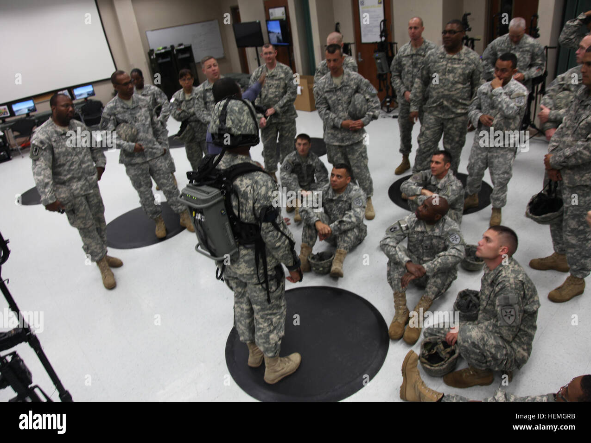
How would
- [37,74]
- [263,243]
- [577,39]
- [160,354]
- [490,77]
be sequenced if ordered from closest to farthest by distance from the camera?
[263,243]
[160,354]
[577,39]
[490,77]
[37,74]

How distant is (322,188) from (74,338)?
2480 millimetres

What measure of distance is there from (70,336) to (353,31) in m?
7.39

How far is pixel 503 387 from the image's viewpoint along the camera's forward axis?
2.36 m

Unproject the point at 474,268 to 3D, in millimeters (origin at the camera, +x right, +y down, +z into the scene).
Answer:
(1444, 376, 3236)

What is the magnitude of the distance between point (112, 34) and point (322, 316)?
10.5 meters

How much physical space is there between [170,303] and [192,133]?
7.22ft

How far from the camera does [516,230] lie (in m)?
3.70

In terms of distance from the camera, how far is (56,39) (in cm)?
973

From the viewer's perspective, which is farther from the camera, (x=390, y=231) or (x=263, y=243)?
(x=390, y=231)

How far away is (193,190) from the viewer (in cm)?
212

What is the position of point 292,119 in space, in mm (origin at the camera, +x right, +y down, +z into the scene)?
(-38, -1215, 4797)

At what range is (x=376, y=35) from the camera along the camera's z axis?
25.1 ft

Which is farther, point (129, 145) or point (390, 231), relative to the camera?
point (129, 145)

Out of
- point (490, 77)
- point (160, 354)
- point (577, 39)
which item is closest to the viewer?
point (160, 354)

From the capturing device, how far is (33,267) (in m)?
4.47

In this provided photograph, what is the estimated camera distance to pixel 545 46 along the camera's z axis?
5.32 m

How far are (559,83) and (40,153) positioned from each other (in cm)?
424

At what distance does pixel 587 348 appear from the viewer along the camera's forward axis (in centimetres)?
251

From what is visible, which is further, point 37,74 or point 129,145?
point 37,74

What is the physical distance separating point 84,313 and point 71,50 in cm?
890

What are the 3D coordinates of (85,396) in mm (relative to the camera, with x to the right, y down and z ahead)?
(-1424, 1184, 2725)
